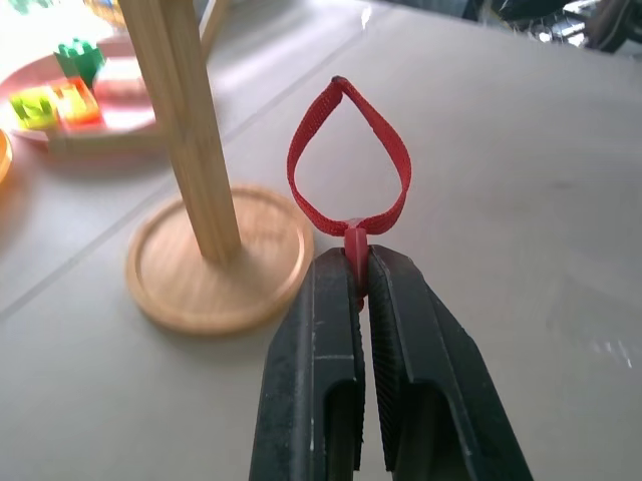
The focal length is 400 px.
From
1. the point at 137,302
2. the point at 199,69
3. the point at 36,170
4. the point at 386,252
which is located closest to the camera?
the point at 386,252

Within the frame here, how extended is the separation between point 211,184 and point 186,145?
0.032m

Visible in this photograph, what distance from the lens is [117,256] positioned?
28.8cm

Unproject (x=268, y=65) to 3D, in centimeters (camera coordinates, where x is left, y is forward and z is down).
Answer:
(6.5, 48.5, -21.8)

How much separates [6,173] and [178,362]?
25.8 centimetres

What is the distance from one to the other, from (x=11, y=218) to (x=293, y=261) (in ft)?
0.767

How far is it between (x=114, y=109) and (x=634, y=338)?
474 mm

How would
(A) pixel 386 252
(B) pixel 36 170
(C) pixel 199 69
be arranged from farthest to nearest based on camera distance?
1. (B) pixel 36 170
2. (C) pixel 199 69
3. (A) pixel 386 252

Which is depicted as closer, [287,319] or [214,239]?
[287,319]

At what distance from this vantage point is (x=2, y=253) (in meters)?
0.289

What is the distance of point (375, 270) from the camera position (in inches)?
3.26

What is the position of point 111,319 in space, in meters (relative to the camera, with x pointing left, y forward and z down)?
(0.135, 0.253, 0.050)

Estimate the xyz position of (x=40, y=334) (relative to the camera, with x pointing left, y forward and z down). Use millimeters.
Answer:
(178, 248, 59)

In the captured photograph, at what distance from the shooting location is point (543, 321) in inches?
10.10

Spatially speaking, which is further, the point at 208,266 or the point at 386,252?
the point at 208,266

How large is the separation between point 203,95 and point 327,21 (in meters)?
0.475

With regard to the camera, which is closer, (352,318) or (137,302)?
(352,318)

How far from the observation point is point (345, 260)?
8.7 centimetres

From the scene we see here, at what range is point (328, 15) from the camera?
593mm

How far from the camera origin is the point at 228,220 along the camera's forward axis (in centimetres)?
25.2

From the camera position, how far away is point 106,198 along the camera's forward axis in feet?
1.073

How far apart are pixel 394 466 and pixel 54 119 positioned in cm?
42.8

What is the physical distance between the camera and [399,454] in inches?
2.62
